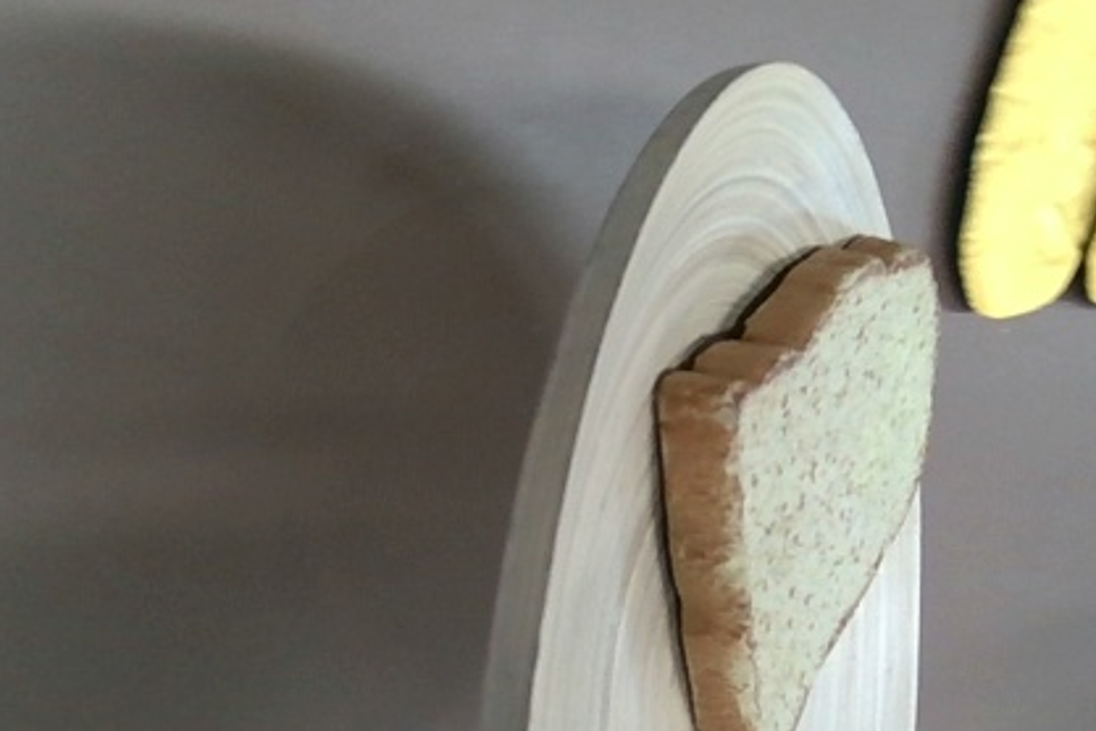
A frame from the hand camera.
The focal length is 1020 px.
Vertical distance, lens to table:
13.0 inches
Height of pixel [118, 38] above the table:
0.0 inches
